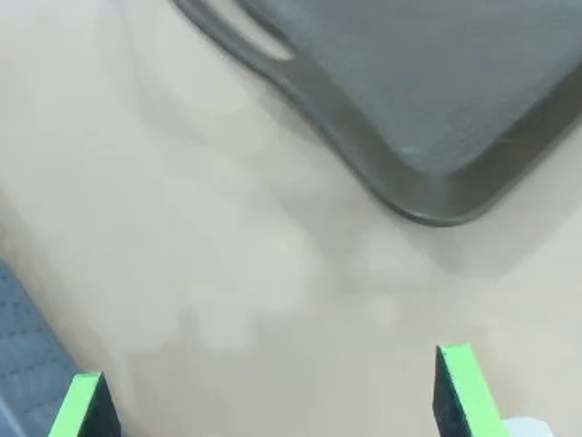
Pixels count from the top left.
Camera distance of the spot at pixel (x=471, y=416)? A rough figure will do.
11 cm
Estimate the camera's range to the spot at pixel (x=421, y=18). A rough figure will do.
25 cm
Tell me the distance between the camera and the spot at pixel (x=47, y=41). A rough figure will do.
27 cm
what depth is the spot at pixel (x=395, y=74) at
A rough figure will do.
25 cm
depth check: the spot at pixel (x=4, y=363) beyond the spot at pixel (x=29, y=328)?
no
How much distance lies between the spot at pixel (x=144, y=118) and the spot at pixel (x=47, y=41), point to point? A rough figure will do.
7 cm
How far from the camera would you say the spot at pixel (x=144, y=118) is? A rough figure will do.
27 cm
